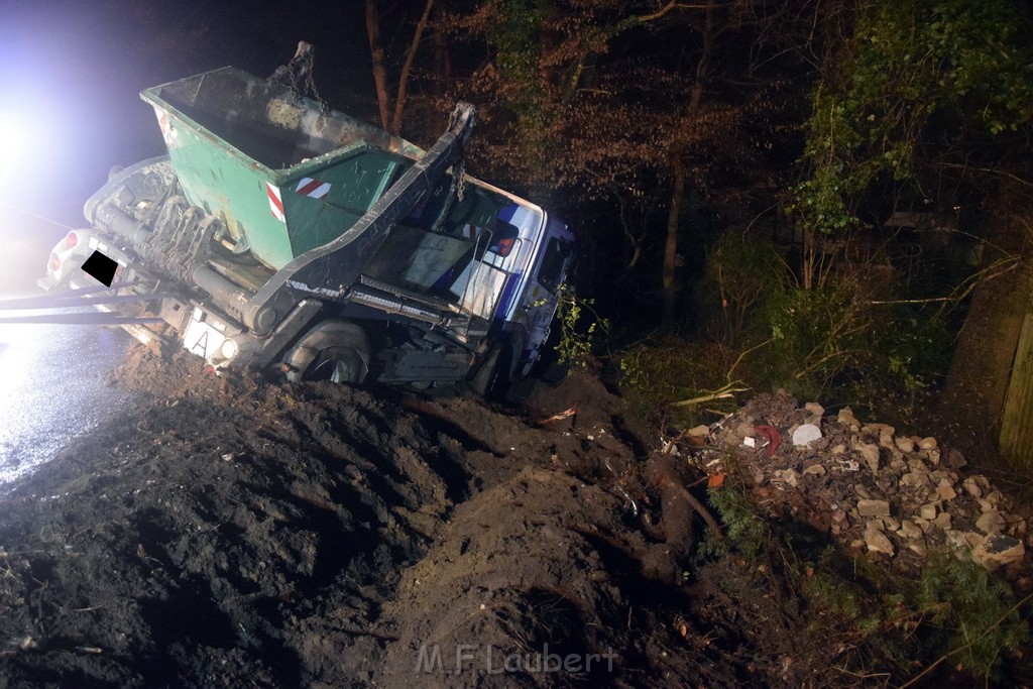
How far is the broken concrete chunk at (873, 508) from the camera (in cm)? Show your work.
Edge pixels: (856, 508), (890, 508)
Real size ≈ 25.4 cm
Apparent size = 890 - 856 = 34 px
Focal length ≈ 710 px
Depth = focal length * real size / apparent size = 710 * 25.4 / 34 = 530.4 cm
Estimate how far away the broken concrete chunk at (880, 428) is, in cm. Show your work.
Edge pixels: (861, 429), (895, 429)
Real size ≈ 29.6 cm
Apparent size = 895 - 861 = 34 px
Depth = focal length * real size / apparent size = 710 * 29.6 / 34 = 618.1 cm
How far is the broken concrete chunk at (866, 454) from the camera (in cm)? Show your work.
Edge pixels: (854, 441), (877, 472)
Real size ≈ 31.8 cm
Apparent size = sqrt((877 - 854)^2 + (472 - 441)^2) = 39 px
Depth = focal length * real size / apparent size = 710 * 31.8 / 39 = 578.9 cm
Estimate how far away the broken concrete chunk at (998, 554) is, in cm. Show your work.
Edge pixels: (971, 558), (1023, 543)
Real size ≈ 38.4 cm
Apparent size = sqrt((1023 - 971)^2 + (558 - 543)^2) = 54 px
Depth = focal length * real size / apparent size = 710 * 38.4 / 54 = 504.9 cm
